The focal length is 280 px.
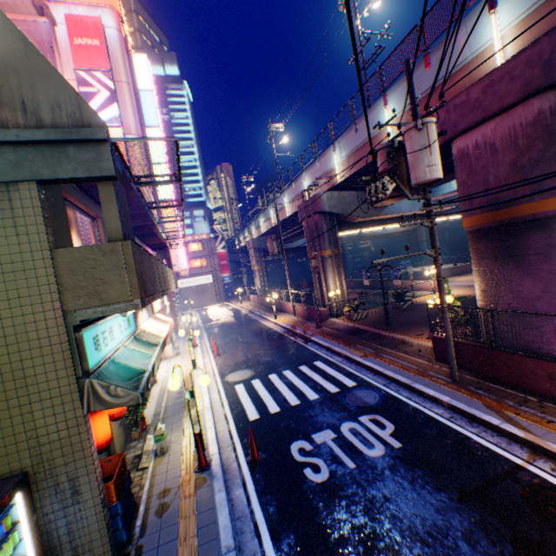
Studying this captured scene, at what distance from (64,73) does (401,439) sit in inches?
1310

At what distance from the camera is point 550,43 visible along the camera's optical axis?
7.06 meters

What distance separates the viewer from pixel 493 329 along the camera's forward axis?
8.13 meters

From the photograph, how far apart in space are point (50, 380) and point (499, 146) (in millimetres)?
12652

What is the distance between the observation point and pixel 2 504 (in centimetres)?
367

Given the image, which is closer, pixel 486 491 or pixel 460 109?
pixel 486 491

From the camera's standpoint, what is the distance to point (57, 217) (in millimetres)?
5363

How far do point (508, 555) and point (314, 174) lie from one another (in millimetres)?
20998

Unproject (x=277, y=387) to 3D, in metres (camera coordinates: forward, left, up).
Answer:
(11.09, 0.02, -4.35)

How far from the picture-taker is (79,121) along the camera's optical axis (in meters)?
4.64

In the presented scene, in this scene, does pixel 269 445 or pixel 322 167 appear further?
pixel 322 167

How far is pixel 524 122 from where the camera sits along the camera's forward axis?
7910mm

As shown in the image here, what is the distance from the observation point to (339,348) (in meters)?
13.8

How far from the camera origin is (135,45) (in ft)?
259

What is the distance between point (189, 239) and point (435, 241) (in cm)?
4628

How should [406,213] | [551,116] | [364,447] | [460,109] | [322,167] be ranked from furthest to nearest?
[406,213]
[322,167]
[460,109]
[551,116]
[364,447]

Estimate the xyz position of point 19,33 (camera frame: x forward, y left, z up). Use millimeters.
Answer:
(4410, 4100, 3880)

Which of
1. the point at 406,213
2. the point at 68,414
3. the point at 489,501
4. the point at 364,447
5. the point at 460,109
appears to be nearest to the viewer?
the point at 68,414

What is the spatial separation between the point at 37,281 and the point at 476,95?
12578 millimetres

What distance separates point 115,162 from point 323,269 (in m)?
17.6

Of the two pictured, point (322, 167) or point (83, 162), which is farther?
point (322, 167)

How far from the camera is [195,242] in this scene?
50.1 m

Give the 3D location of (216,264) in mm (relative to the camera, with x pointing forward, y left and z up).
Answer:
(51125, 11263, 2476)
